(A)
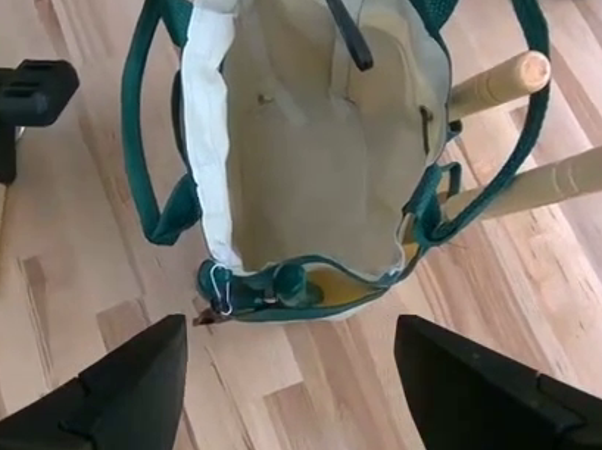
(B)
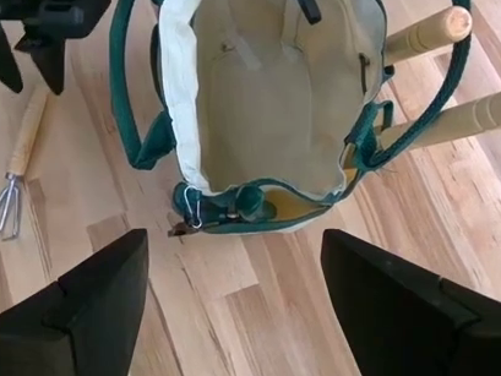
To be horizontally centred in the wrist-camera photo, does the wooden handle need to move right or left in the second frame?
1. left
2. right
1. left

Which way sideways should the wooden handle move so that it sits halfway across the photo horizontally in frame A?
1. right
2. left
2. left

